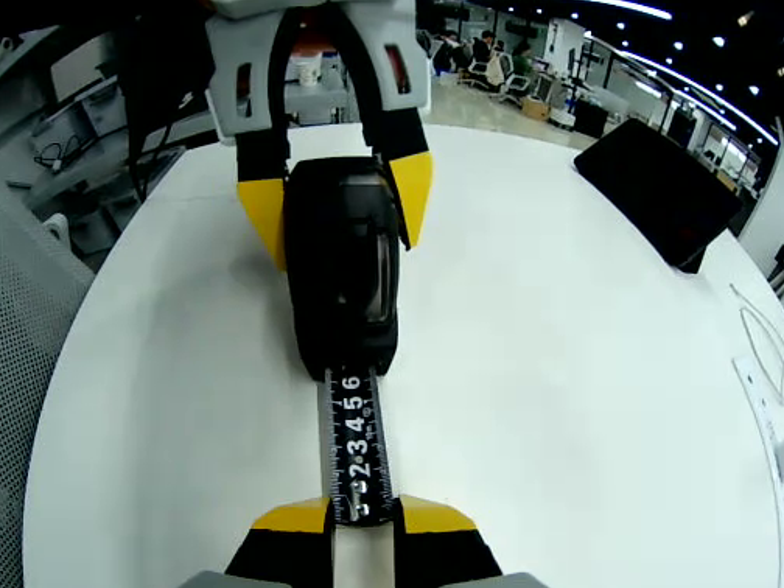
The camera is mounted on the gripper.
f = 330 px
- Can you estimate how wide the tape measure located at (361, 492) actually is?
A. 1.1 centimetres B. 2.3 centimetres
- B
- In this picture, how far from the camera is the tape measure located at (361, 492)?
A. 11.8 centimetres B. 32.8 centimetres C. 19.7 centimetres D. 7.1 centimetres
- A
